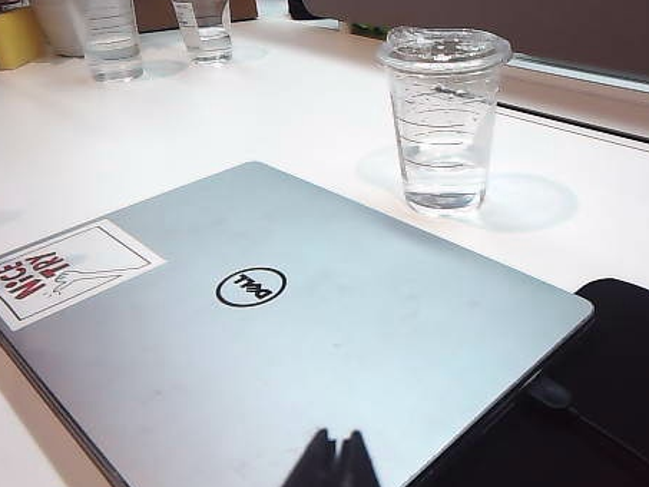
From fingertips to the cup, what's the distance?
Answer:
~36.8 centimetres
